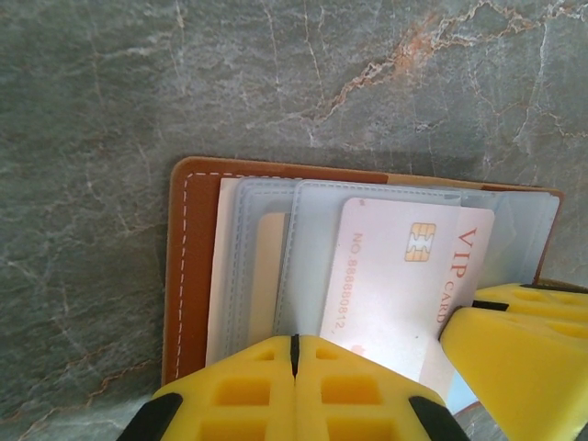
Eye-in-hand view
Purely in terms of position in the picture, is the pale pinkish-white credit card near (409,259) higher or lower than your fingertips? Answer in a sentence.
The pale pinkish-white credit card near (409,259) is higher in the picture.
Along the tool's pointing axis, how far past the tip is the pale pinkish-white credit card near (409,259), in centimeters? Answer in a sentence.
For the fingertips to be even with the pale pinkish-white credit card near (409,259), the arm must advance 1.9 centimeters.
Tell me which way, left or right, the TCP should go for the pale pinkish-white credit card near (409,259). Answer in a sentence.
With respect to the fingers, the pale pinkish-white credit card near (409,259) is located on the right.
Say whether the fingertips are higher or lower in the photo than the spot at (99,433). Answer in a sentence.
In the photo, the fingertips appear higher than the spot at (99,433).
